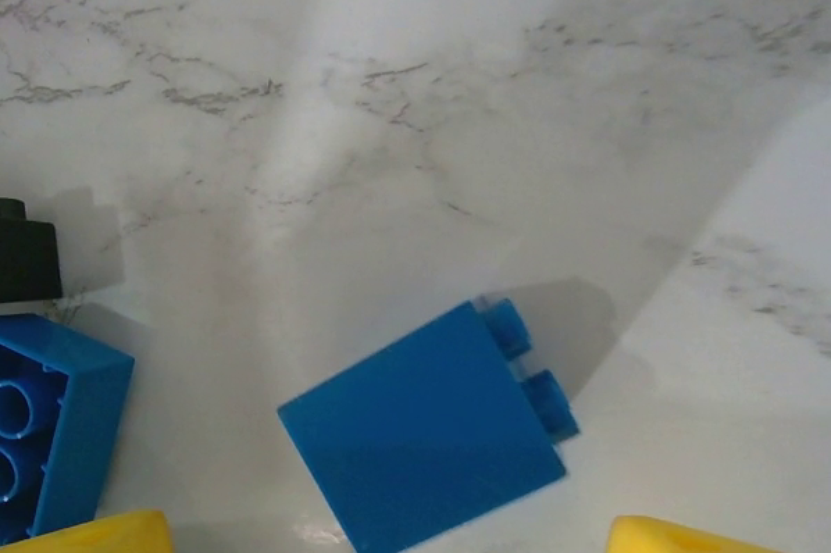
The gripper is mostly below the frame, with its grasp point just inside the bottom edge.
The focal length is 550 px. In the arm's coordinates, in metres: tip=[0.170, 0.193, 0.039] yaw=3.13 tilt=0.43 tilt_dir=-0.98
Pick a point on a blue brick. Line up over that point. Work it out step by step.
Blue brick: at (421, 432)
Spot straight below the gripper: (392, 538)
Error right in the image ~ 0.005 m
Error up in the image ~ 0.019 m
Image right, in the arm's axes = (cos(yaw), sin(yaw)) = (cos(3.13), sin(3.13)) = (-1.000, 0.012)
Image up, in the arm's axes = (-sin(yaw), cos(yaw)) = (-0.012, -1.000)
Move = error right * image right + error up * image up = 0.005 * (-1.000, 0.012) + 0.019 * (-0.012, -1.000) = (-0.005, -0.019) m
Target = tip + move = (0.170, 0.193) + (-0.005, -0.019) = (0.165, 0.174) m
Distance to move = sqrt((-0.005)**2 + (-0.019)**2) = 0.01965 m
Lined up already (within 0.02 m)? 0.01965 < 0.02, so yes
